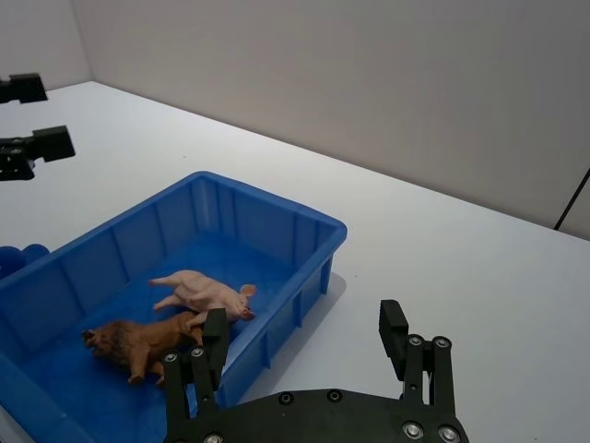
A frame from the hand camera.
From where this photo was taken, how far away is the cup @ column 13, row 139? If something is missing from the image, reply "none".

none

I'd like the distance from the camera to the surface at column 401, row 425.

approximately 104 mm

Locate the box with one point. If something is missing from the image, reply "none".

column 277, row 231

